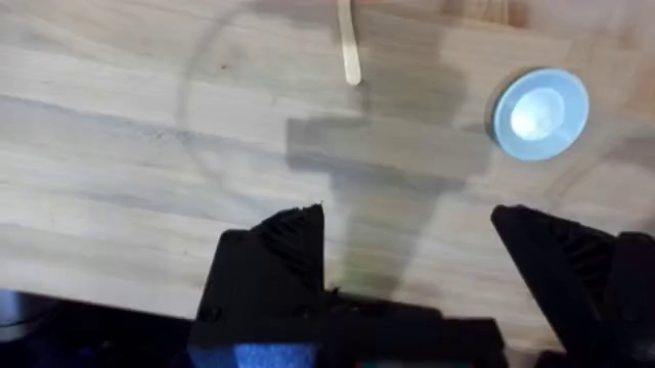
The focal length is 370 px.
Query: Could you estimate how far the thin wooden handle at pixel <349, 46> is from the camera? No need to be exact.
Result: 32 centimeters
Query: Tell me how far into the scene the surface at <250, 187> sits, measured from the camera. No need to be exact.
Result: 37 centimeters
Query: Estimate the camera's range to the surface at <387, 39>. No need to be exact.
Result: 32 centimeters
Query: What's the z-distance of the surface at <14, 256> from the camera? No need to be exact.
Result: 41 centimeters
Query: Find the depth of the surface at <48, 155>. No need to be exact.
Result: 37 centimeters
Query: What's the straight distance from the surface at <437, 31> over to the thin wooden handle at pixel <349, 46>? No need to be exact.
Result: 7 centimeters
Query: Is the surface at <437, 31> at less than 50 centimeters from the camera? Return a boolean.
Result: true
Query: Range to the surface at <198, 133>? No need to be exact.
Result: 35 centimeters
